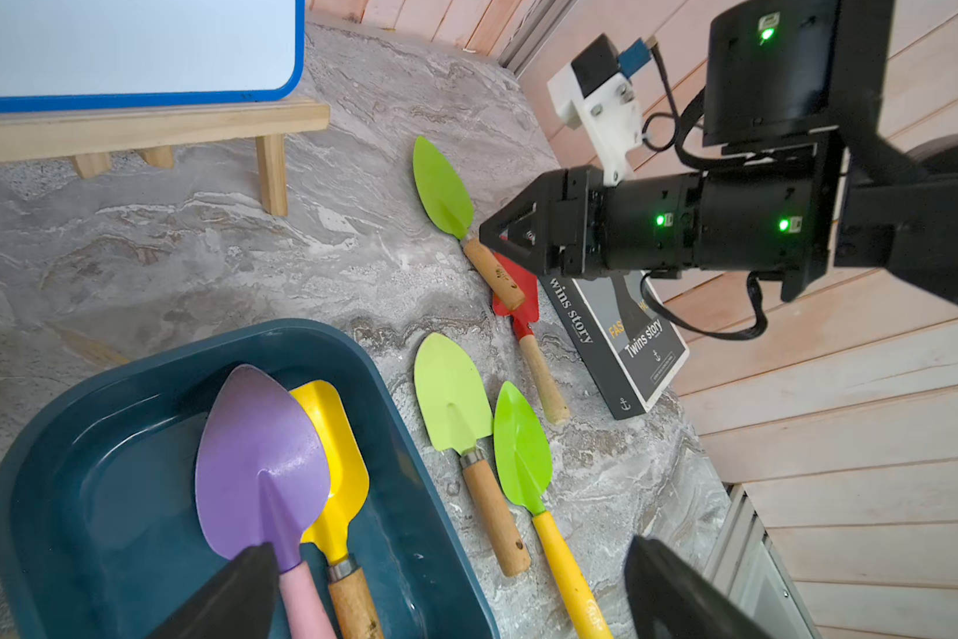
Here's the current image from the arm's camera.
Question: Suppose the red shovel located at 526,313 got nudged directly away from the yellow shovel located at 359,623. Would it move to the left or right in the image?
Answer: right

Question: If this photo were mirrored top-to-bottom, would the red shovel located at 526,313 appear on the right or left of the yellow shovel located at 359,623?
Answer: right

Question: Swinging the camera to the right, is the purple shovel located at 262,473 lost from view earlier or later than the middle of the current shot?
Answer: earlier

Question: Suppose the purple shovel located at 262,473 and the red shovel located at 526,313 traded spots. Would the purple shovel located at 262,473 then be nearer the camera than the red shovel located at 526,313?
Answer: no

